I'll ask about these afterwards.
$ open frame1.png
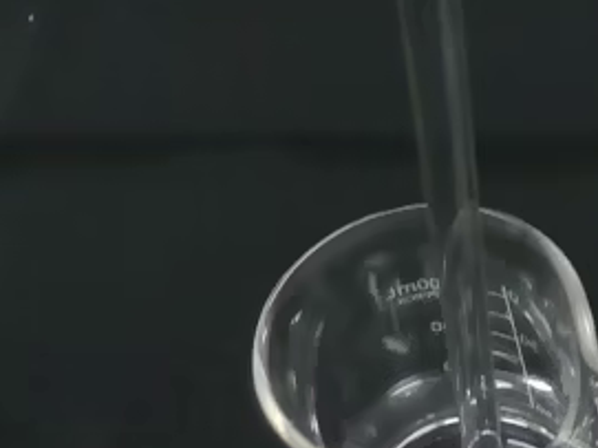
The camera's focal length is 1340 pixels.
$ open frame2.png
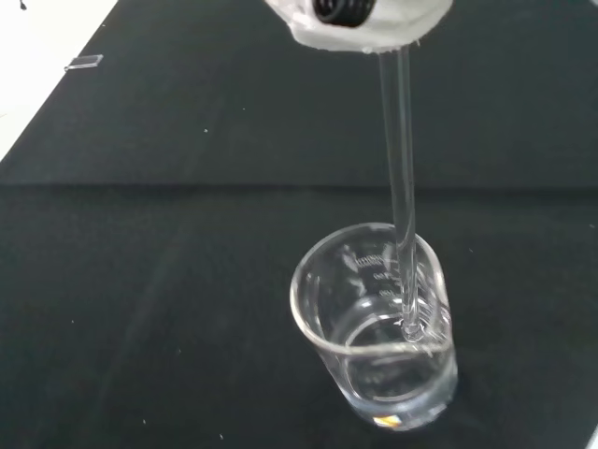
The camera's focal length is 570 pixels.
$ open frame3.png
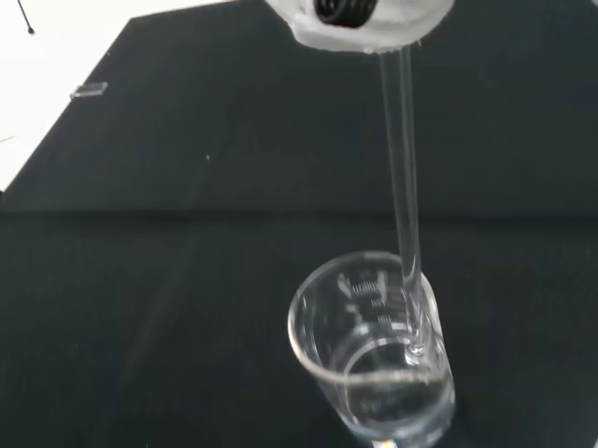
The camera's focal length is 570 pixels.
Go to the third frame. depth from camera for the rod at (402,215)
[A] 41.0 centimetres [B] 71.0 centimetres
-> [A] 41.0 centimetres
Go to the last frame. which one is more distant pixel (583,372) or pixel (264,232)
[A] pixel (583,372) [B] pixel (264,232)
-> [B] pixel (264,232)
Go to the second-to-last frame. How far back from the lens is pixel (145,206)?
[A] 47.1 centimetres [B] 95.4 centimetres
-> [A] 47.1 centimetres
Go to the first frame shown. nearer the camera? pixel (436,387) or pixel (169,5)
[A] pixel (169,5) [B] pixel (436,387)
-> [B] pixel (436,387)
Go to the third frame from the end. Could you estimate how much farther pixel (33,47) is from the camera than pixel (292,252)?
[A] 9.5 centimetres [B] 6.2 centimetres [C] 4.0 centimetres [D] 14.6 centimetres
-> [A] 9.5 centimetres
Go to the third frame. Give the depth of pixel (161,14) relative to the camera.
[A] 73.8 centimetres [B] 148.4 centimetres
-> [A] 73.8 centimetres
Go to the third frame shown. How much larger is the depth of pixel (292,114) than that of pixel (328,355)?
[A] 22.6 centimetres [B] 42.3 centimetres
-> [A] 22.6 centimetres
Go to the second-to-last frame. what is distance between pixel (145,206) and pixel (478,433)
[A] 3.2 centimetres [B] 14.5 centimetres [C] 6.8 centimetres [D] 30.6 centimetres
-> [D] 30.6 centimetres
